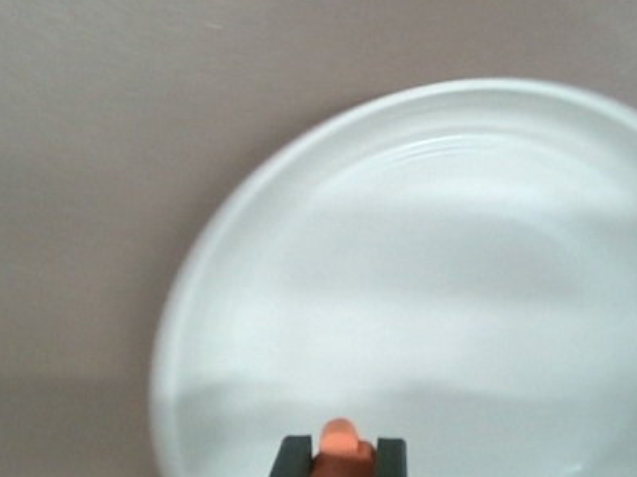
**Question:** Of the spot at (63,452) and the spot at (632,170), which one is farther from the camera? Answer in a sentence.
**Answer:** Of the spot at (632,170) and the spot at (63,452), the one sitting further away is the spot at (63,452).

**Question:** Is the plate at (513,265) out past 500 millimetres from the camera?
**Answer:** No.

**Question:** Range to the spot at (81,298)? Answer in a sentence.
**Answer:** The z-distance from the camera to the spot at (81,298) is 213 millimetres.

